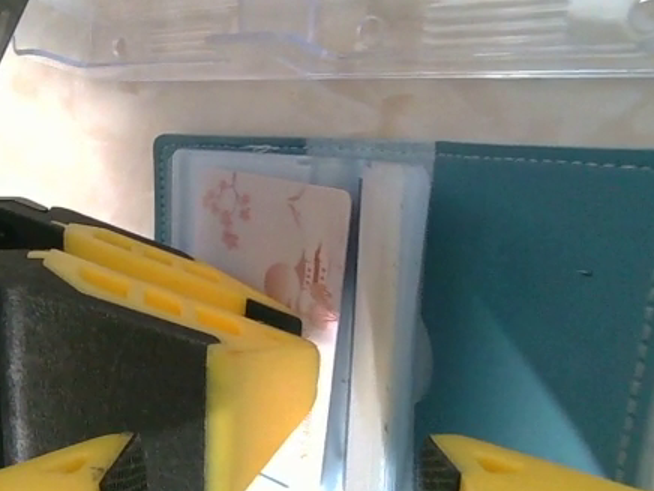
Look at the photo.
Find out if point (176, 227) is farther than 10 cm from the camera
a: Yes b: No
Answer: a
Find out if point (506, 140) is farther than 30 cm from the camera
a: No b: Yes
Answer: a
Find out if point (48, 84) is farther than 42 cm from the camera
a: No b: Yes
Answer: a
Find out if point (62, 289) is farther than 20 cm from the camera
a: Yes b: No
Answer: b
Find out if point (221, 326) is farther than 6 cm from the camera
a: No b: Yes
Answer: b
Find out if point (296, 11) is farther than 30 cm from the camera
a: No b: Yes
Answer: a
